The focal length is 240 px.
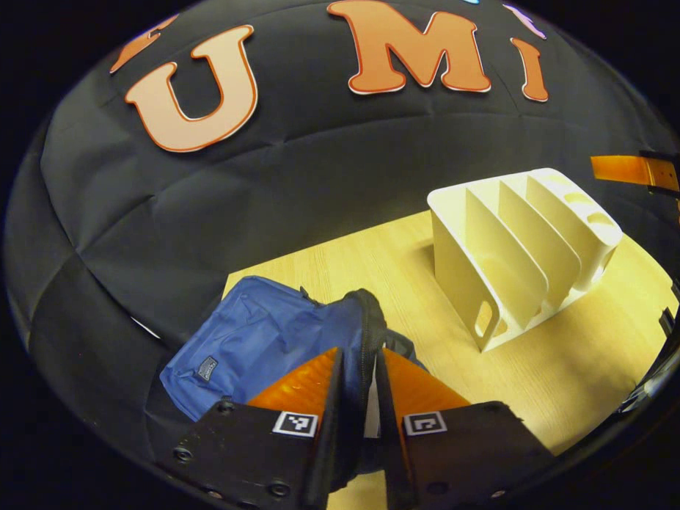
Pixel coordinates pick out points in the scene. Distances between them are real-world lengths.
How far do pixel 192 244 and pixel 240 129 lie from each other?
1.167ft

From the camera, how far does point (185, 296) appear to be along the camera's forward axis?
1.947 feet

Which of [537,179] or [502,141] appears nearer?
[537,179]

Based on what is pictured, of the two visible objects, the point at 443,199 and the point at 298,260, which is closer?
the point at 443,199

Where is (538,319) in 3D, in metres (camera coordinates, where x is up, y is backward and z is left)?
(-0.120, -0.271, -0.328)

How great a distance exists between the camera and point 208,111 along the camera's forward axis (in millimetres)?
325

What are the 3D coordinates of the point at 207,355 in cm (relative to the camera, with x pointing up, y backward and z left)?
(-18.3, -30.5, 21.9)

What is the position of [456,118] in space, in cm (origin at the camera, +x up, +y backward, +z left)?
(38.2, -42.9, -27.8)

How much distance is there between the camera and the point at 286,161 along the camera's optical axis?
0.454m

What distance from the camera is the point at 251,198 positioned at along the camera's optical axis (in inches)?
19.74

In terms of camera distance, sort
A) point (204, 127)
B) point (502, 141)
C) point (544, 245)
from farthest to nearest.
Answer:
point (502, 141) > point (204, 127) > point (544, 245)

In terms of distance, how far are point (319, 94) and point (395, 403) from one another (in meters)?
0.507

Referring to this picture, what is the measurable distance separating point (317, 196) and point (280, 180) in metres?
0.097

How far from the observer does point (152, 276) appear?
1.695 feet

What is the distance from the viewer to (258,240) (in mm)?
588

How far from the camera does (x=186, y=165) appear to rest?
1.313ft

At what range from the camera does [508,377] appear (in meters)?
0.227

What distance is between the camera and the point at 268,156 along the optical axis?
17.21 inches

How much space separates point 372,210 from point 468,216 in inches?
10.52

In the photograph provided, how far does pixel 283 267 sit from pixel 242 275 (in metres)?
0.136

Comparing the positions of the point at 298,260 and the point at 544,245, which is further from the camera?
the point at 298,260

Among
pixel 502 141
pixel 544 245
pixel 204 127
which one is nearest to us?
pixel 544 245

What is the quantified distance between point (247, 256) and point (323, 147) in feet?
1.249
